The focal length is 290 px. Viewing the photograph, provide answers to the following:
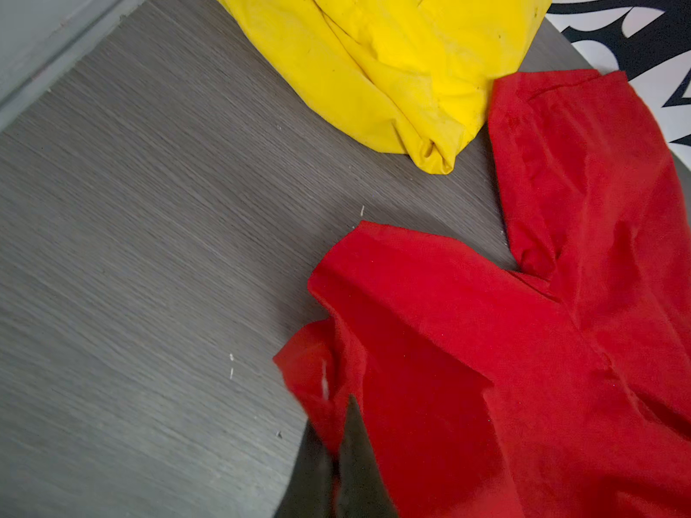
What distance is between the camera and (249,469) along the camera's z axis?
213 millimetres

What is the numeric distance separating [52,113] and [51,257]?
3.89 inches

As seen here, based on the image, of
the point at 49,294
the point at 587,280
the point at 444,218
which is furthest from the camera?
the point at 587,280

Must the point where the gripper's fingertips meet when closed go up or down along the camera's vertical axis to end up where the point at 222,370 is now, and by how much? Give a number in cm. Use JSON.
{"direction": "down", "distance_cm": 3.0}

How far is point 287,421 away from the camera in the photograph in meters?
0.225

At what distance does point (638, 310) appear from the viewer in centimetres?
33.4

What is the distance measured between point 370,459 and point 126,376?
204 mm

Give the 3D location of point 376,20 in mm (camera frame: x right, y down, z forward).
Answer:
(27, -194, 249)

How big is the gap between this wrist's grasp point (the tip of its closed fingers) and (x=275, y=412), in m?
0.150

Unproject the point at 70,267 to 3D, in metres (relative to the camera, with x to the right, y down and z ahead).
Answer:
(-0.190, 0.006, 0.188)

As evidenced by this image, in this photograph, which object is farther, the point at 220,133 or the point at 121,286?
the point at 220,133

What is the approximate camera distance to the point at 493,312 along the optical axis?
11.36 inches

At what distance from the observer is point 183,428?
7.95 inches

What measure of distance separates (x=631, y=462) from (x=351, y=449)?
0.382 m

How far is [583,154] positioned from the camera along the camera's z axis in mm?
330

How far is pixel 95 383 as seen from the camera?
18.7 centimetres

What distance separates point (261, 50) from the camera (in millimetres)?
238

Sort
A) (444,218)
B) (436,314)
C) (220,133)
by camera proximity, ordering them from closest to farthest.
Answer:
(220,133) < (436,314) < (444,218)

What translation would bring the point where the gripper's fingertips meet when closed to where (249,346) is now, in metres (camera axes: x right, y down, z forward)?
(-0.068, 0.016, 0.128)

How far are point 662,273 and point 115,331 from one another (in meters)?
0.569

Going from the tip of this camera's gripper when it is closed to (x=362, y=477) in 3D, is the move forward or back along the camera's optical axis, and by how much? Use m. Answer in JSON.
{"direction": "back", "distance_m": 0.032}

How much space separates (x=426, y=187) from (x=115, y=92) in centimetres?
27.8

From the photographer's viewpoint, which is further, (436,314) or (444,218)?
(444,218)

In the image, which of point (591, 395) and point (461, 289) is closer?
point (461, 289)

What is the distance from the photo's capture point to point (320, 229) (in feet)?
0.833

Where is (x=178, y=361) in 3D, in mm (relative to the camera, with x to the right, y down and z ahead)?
(-121, 69, 205)

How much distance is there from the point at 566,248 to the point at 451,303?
0.487ft
